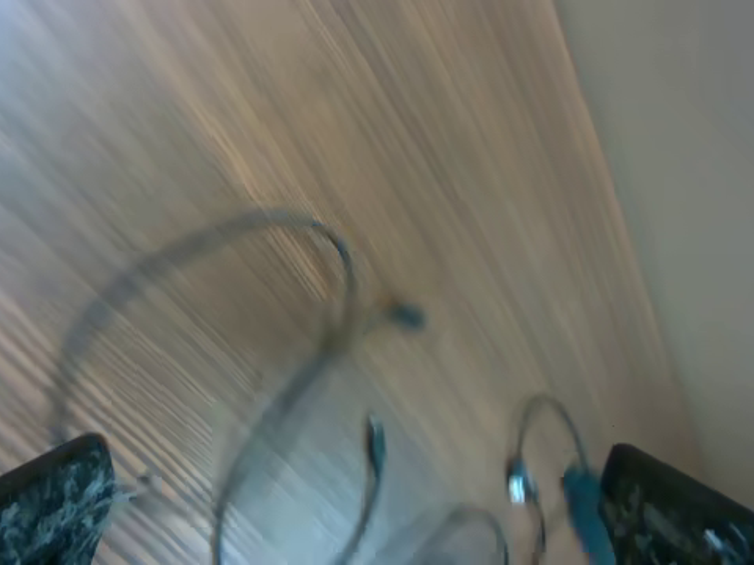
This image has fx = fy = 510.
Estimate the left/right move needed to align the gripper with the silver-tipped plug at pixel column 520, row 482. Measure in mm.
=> right by 148
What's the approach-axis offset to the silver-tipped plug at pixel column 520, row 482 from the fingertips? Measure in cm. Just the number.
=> 27.7
